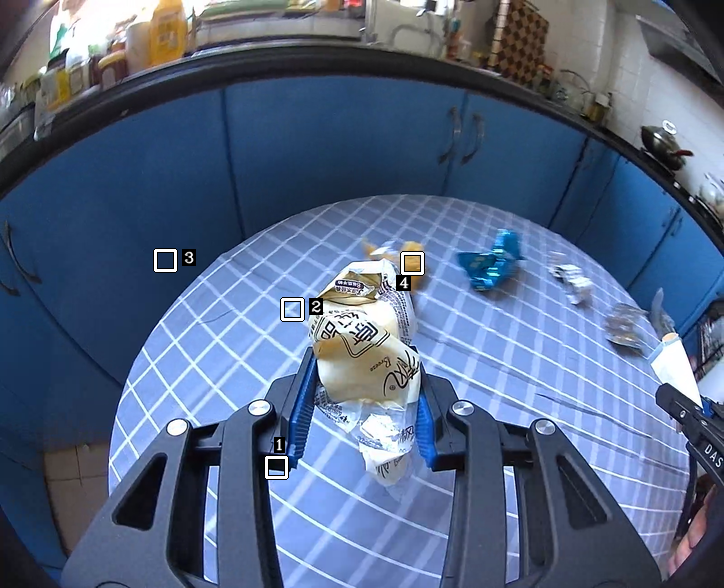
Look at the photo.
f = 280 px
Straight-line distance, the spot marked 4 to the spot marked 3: 31.9 cm.
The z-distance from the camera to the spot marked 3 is 31.1 cm.
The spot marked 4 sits 22.3 cm from the camera.
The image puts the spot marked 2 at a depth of 20.1 cm.
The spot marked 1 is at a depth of 6.4 cm.
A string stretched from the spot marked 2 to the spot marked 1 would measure 14.4 cm.
